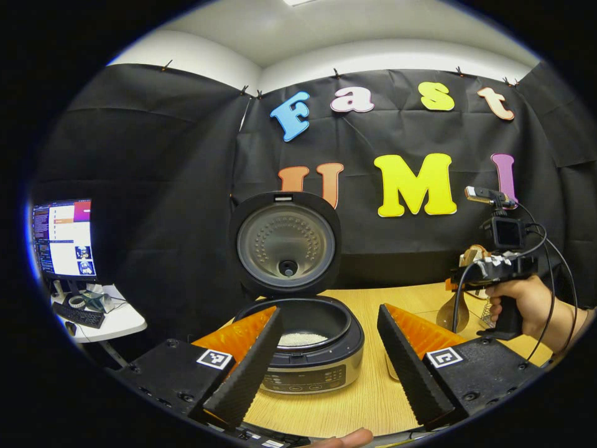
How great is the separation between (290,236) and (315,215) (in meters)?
0.066

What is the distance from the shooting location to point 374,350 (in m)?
0.322

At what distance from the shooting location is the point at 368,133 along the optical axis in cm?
75.6

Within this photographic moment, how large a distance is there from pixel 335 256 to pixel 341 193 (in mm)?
506

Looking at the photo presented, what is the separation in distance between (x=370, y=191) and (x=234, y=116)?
95.4cm

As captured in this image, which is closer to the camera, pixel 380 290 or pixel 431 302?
pixel 431 302

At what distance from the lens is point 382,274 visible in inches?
29.34

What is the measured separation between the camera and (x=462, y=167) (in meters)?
0.561

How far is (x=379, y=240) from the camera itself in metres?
0.741

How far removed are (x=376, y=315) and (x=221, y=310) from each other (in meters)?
0.746

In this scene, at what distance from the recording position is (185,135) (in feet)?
2.598

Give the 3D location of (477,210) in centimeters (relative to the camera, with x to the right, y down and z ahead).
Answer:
(70.3, -6.8, 54.1)

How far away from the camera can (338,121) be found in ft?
2.722

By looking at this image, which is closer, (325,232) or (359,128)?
(325,232)

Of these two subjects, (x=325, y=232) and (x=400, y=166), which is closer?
(x=325, y=232)

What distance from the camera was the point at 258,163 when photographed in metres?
0.981

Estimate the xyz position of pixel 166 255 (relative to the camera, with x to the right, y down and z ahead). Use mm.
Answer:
(-597, 152, 731)
